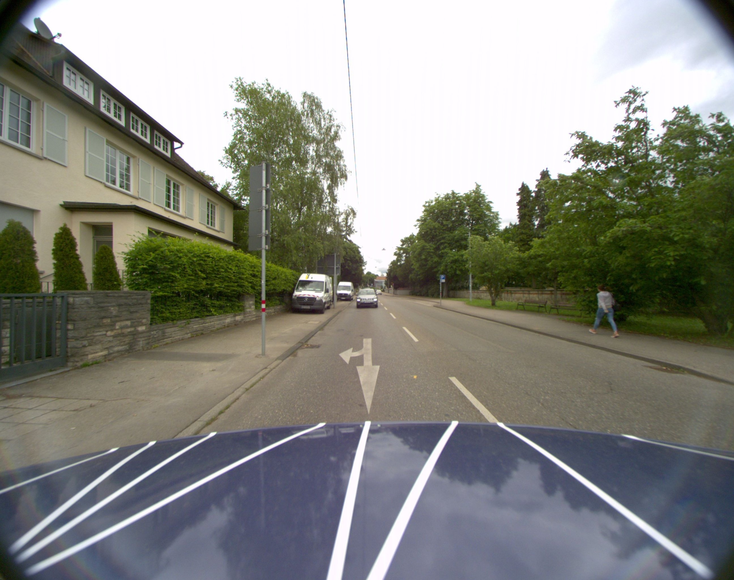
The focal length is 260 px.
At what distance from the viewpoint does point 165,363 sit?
220 inches

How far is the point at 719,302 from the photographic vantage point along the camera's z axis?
23.4 ft

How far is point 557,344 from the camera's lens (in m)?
8.87

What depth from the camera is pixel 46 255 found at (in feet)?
25.9

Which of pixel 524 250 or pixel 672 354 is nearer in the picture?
pixel 672 354

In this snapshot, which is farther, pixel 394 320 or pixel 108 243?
pixel 394 320

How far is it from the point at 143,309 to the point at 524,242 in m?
45.6

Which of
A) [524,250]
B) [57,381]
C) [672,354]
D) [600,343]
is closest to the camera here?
[57,381]

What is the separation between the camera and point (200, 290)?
767 centimetres

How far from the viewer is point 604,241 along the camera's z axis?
8723 millimetres

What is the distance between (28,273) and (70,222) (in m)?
4.12

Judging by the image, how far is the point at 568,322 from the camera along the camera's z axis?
14334 mm

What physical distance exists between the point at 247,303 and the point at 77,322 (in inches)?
260

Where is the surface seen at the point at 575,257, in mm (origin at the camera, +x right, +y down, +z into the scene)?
(8478, -1460, 10544)

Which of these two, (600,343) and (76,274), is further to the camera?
(600,343)

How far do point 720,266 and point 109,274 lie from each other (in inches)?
675

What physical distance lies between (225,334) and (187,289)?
2314 millimetres

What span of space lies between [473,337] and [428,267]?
106ft

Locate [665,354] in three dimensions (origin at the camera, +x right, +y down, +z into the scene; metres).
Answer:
(8.53, 1.76, 7.41)

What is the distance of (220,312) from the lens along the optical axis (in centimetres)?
968

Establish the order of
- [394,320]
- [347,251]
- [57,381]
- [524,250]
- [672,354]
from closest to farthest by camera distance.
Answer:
[57,381] → [672,354] → [394,320] → [524,250] → [347,251]

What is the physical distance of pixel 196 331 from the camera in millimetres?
7919

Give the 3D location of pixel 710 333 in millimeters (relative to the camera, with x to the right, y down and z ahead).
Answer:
(10261, 1228, 7740)
